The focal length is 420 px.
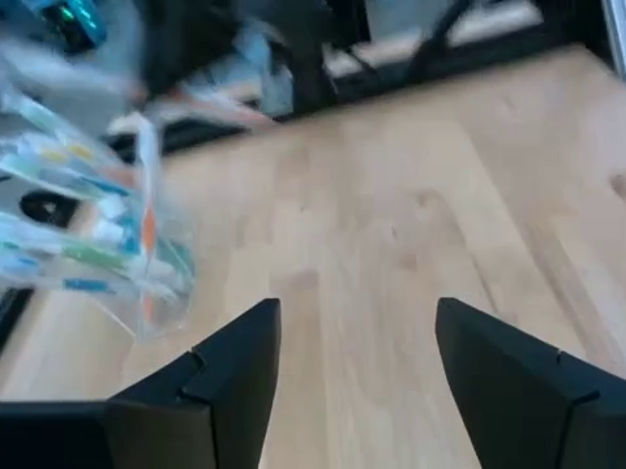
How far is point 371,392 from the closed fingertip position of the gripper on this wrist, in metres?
0.226

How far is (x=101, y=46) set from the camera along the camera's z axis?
417.1 cm

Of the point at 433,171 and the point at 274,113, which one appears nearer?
the point at 433,171

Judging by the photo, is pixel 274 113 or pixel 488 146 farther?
pixel 274 113

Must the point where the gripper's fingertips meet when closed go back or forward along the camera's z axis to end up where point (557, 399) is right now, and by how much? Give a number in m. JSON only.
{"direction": "back", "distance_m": 0.050}

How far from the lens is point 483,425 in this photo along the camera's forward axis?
0.082 m

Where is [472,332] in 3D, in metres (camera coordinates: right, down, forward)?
(0.032, 0.020, 0.084)

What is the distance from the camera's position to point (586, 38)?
535 millimetres

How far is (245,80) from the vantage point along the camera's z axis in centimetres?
72.7

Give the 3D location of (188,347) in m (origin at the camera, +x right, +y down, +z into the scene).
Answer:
(-0.114, 0.103, 0.385)

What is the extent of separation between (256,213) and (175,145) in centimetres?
23.0

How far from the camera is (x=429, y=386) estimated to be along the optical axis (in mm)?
302

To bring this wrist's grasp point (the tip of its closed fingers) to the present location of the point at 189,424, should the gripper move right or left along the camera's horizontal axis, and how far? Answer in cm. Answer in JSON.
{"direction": "left", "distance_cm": 2.7}

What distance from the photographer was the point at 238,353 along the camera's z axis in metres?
0.073

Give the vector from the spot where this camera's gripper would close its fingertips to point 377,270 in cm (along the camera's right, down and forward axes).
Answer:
(4.8, 1.3, 27.8)

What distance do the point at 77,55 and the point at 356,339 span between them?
4.834m

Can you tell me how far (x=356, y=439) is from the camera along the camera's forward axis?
290mm

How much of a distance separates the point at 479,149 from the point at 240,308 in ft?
1.009

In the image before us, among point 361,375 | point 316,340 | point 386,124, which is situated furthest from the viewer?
point 386,124

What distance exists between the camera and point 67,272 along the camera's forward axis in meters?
0.323

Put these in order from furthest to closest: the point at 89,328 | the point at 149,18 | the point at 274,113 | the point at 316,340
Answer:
1. the point at 274,113
2. the point at 89,328
3. the point at 316,340
4. the point at 149,18

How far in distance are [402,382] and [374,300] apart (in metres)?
0.078

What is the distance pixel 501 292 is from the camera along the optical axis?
1.107 ft

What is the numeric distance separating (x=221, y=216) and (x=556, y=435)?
46.9cm

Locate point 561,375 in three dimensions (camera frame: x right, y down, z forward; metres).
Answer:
(0.039, 0.022, 0.064)

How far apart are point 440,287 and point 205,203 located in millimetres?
309

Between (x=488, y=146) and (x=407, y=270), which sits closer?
(x=407, y=270)
